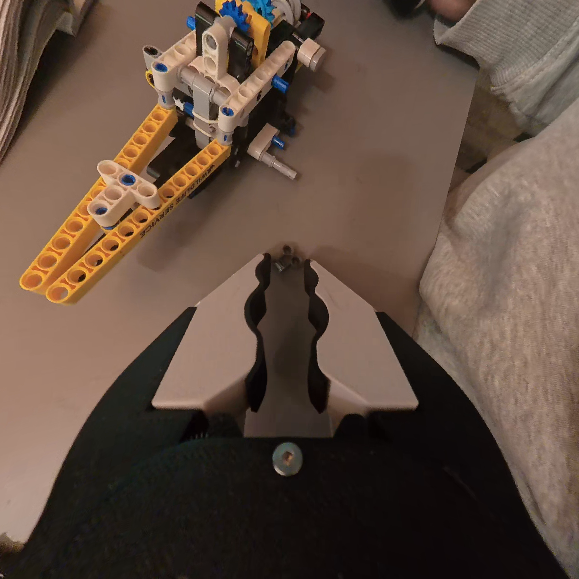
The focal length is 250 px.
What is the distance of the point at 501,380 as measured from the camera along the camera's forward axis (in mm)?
123

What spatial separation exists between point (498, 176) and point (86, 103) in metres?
0.251

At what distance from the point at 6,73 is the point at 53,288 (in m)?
0.120

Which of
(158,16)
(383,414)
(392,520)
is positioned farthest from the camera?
(158,16)

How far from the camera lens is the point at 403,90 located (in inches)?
7.77

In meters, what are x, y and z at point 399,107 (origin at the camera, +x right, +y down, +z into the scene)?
(0.086, -0.143, 0.194)

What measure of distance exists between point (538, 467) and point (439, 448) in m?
0.104

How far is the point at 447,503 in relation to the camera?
0.147ft

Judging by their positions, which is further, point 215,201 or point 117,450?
point 215,201

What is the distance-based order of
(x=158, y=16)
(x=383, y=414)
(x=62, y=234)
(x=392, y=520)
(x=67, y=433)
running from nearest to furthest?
(x=392, y=520)
(x=383, y=414)
(x=62, y=234)
(x=67, y=433)
(x=158, y=16)

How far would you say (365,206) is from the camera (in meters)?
0.175

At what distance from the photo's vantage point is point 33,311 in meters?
0.125

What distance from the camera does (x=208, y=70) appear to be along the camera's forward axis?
111 millimetres

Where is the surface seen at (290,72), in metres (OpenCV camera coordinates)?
(0.000, -0.131, 0.150)

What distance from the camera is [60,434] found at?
12.1 cm

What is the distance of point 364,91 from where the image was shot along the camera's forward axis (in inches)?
7.41

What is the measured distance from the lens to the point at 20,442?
0.384 feet

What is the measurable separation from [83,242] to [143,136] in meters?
0.055

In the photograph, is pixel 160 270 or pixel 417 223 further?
pixel 417 223

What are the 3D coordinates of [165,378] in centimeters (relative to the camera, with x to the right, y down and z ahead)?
(-3.4, 2.4, 7.1)

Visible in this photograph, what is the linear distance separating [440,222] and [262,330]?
0.154 meters

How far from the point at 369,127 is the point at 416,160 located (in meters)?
0.044

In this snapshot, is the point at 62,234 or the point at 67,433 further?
the point at 67,433
